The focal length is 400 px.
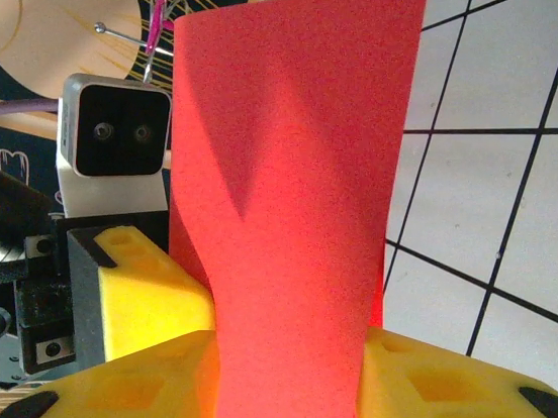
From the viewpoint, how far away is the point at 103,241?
146mm

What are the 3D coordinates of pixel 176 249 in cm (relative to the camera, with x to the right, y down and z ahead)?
(-3.4, 1.3, 13.1)

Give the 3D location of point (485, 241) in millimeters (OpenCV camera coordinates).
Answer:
(135, 21, 261)

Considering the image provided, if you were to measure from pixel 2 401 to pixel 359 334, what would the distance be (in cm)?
31.5

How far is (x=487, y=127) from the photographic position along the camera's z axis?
0.915 ft

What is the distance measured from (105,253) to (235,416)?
0.227 feet

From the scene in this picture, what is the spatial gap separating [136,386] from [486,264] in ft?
0.798

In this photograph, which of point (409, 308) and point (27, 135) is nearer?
point (409, 308)

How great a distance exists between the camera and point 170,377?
0.069 m

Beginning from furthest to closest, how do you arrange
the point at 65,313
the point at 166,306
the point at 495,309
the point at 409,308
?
the point at 409,308 → the point at 495,309 → the point at 65,313 → the point at 166,306

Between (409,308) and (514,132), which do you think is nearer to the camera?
(514,132)

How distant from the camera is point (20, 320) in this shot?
0.538 feet

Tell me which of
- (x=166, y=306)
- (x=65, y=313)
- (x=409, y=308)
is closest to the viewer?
(x=166, y=306)

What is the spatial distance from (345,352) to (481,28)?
0.308 metres

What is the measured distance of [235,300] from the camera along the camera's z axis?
0.356 ft

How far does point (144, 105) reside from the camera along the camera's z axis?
0.185 m

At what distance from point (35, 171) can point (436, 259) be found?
2.153 feet

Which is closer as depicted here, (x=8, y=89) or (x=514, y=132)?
(x=514, y=132)

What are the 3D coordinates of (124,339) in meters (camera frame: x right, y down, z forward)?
(-0.047, 0.040, 0.122)

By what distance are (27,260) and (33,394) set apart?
0.423 ft

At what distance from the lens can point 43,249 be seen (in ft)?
0.573

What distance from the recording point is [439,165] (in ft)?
1.038

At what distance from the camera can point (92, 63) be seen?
670 millimetres
